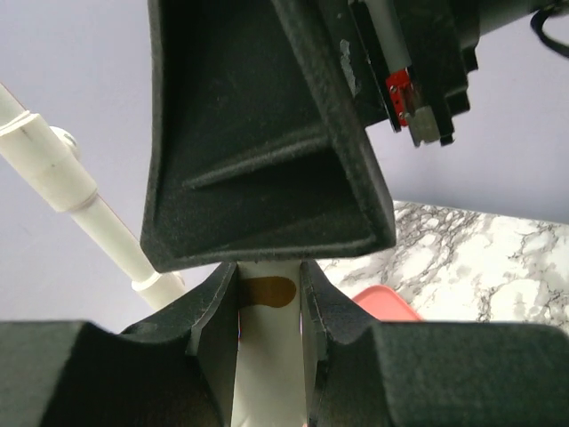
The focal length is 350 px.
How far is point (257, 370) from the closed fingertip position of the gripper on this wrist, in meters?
0.043

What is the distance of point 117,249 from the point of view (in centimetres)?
27.6

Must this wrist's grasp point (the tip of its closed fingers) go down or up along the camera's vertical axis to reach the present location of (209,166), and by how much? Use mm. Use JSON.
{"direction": "up", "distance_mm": 32}

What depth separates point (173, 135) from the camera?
92mm

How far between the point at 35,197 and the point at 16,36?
9.19 inches

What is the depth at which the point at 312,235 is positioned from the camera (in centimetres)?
8.3

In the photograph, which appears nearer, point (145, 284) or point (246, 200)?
point (246, 200)

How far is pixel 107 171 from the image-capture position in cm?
60.8

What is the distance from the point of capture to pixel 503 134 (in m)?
0.541

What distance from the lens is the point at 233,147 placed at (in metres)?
0.089

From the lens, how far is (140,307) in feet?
2.244

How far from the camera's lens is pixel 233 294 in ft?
0.373

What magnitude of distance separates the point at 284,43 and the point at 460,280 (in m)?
0.561

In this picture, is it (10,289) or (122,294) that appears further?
(122,294)

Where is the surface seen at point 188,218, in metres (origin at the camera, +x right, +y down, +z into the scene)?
(-0.029, 0.000, 0.102)

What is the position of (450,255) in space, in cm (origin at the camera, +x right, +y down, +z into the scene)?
(27.5, 6.4, 58.6)

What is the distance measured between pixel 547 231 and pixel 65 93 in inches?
31.33

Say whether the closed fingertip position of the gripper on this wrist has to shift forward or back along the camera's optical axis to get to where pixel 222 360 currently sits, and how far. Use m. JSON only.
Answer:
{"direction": "back", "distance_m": 0.052}

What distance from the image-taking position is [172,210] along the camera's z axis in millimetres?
102

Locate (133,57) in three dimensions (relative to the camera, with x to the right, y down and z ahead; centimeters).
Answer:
(-27.2, -28.4, 61.0)

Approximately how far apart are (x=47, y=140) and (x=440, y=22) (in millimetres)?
244

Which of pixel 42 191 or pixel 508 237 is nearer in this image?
pixel 42 191

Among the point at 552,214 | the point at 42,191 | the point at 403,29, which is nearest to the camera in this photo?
the point at 403,29

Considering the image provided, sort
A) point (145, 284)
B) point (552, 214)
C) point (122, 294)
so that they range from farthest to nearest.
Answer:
point (122, 294) > point (552, 214) > point (145, 284)

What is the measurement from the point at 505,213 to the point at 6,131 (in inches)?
28.12

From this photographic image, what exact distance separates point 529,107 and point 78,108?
2.265 feet

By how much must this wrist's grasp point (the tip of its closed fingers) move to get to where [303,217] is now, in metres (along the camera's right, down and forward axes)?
(0.011, -0.019, -0.063)
